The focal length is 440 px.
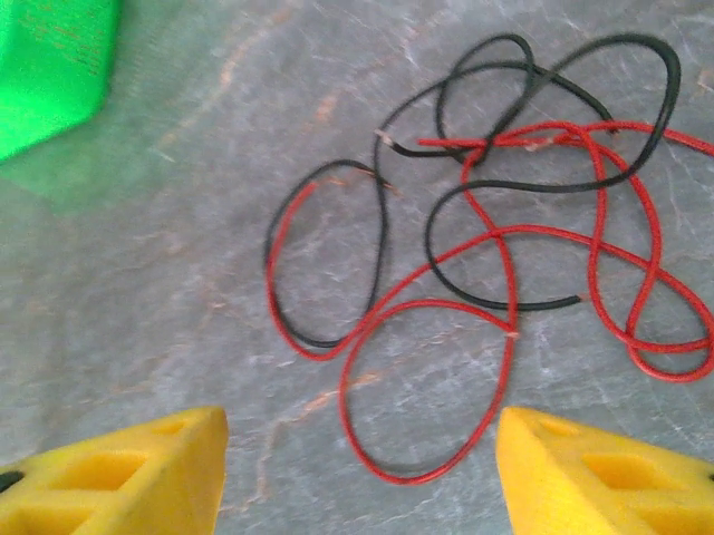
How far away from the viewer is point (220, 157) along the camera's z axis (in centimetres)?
32.3

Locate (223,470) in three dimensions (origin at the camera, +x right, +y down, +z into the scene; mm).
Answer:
(-29, 44, 92)

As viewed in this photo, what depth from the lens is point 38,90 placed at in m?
0.378

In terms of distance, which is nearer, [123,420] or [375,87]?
[375,87]

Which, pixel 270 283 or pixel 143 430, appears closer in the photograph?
pixel 143 430

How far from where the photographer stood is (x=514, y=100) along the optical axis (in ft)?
0.699

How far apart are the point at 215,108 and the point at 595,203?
0.278 metres

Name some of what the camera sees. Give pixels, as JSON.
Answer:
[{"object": "cables", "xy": [508, 278]}]

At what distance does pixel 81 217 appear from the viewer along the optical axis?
417 millimetres

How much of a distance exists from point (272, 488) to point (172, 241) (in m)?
0.195

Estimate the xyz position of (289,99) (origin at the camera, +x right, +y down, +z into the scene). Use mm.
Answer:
(-49, -112, 296)

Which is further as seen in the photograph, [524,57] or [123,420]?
[123,420]

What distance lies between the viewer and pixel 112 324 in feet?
1.175

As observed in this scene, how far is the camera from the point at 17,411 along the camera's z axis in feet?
1.364

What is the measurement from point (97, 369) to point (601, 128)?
1.290 feet

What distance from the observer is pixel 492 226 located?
0.201 m

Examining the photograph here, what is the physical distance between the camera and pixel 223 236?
0.306 metres

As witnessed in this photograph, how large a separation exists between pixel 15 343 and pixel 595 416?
0.524 meters
